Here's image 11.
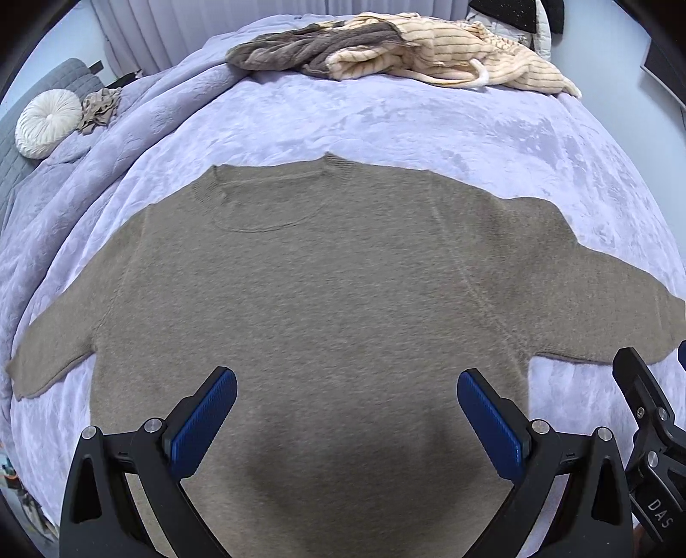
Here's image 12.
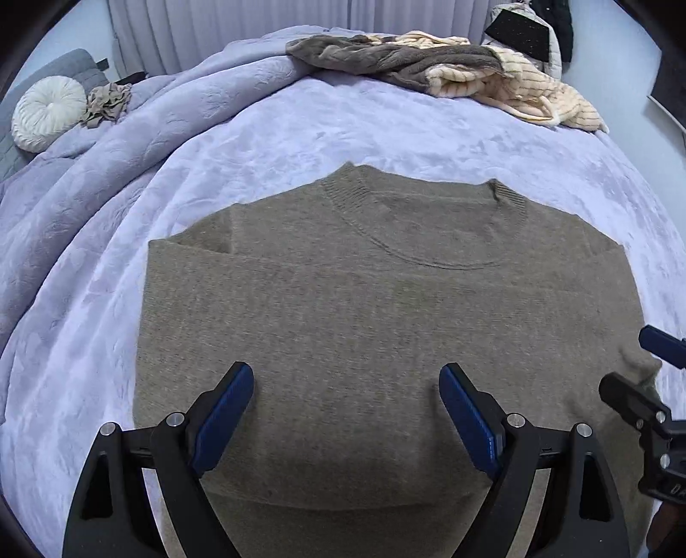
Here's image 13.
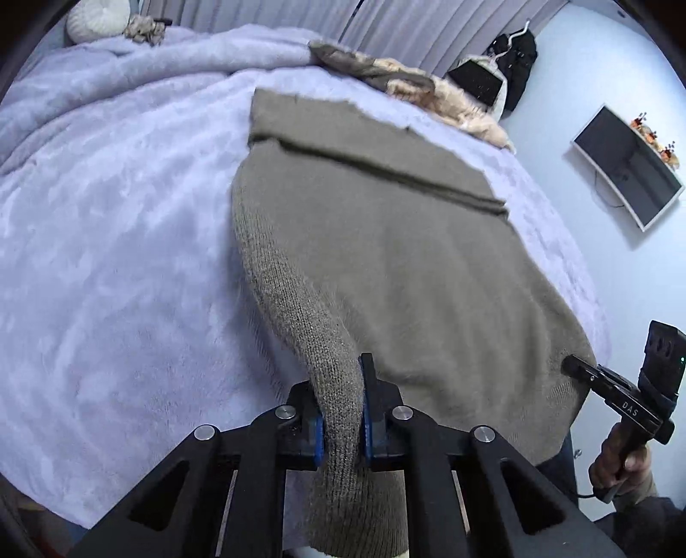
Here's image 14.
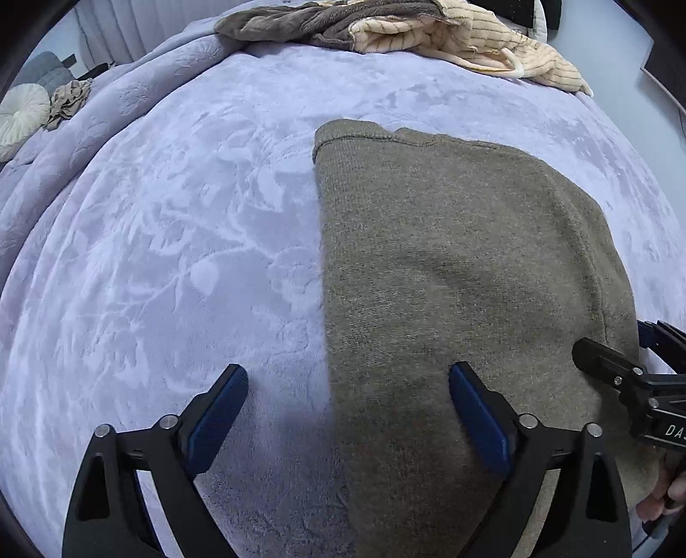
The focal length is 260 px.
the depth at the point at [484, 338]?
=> Roughly 10.9 centimeters
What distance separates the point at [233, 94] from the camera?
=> Roughly 20.9 centimeters
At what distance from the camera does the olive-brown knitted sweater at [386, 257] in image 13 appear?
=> Roughly 21.2 centimeters
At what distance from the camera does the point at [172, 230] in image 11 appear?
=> Roughly 23.9 centimeters
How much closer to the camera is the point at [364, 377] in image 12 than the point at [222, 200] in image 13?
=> 5.7 centimeters
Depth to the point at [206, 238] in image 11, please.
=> Roughly 23.1 centimeters
